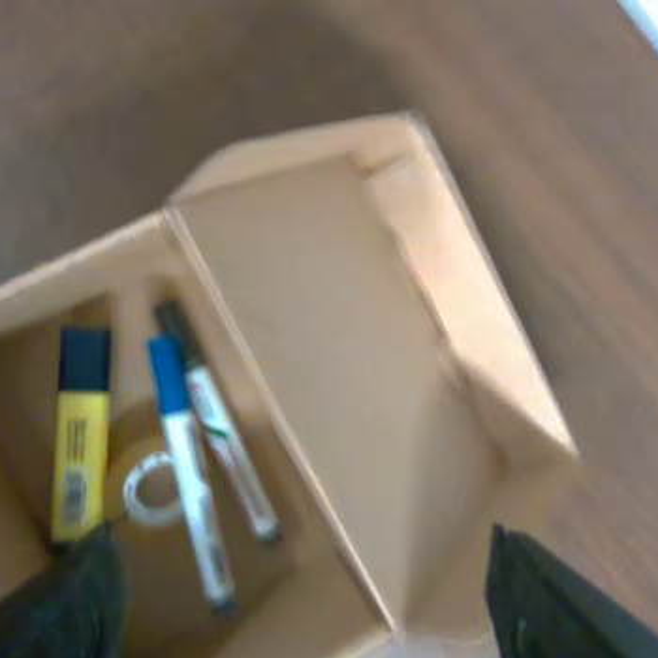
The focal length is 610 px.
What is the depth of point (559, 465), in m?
0.348
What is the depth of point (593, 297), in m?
0.363
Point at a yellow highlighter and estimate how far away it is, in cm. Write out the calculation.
Position in the image: (83, 376)
Endpoints: (57, 435), (108, 437)
Span in the image = √((108 − 57)² + (437 − 435)²) = 51 px
Physical span ≈ 2.4 cm
Distance = focal length × physical span ÷ span in the image = 610 × 2.4 ÷ 51 = 28.7 cm
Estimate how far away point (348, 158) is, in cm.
32.3
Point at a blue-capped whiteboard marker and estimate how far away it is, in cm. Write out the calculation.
Position in the image: (179, 425)
Endpoints: (160, 336), (221, 611)
Span in the image = √((221 − 160)² + (611 − 336)²) = 282 px
Physical span ≈ 14.6 cm
Distance = focal length × physical span ÷ span in the image = 610 × 14.6 ÷ 282 = 31.6 cm
